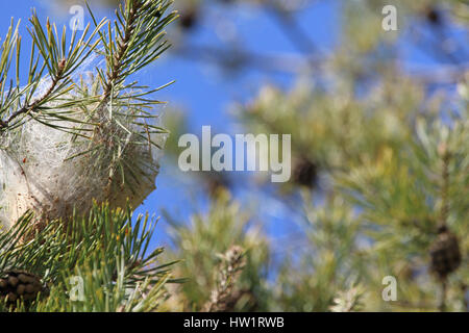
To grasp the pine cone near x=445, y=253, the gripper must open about 2.8 centimeters.
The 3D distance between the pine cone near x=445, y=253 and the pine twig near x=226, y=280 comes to 23.6 centimeters.
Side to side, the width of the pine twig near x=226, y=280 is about 1.3 centimeters.
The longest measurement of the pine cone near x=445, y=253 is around 5.1 centimeters.
